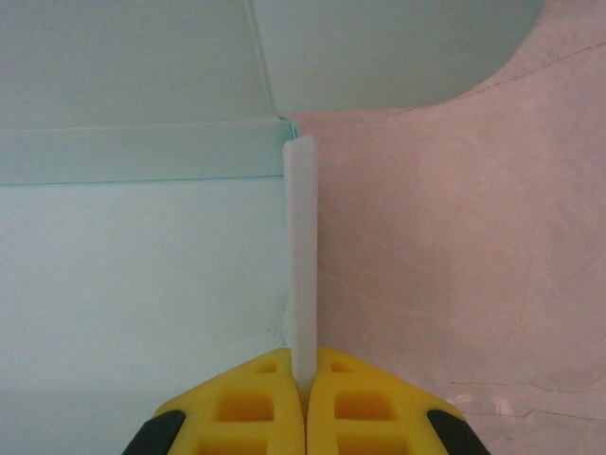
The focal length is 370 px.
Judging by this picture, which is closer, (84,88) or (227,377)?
(227,377)

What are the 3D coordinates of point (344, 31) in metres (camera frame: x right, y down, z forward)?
(0.014, -0.059, 0.111)

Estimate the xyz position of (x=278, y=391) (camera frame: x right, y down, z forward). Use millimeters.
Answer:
(-4, 31, 71)

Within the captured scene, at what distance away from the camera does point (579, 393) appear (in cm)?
11.6

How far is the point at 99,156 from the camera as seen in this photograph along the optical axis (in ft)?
0.377

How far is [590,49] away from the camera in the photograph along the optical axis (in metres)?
0.105

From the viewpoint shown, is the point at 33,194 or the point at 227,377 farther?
the point at 33,194

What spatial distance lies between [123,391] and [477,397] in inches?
4.58

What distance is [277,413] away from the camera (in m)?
0.064

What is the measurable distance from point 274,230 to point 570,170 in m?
0.091

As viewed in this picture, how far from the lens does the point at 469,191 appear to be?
115 millimetres

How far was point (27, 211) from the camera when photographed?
0.408ft

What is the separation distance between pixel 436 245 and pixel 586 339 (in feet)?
0.176

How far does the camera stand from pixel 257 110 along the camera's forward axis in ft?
0.371

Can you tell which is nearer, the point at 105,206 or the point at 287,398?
the point at 287,398

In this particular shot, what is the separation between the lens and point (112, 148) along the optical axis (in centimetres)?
11.3

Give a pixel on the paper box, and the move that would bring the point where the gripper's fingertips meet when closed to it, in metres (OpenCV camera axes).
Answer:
[142,256], offset (-0.052, -0.026, 0.027)

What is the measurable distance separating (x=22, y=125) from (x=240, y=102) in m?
0.071
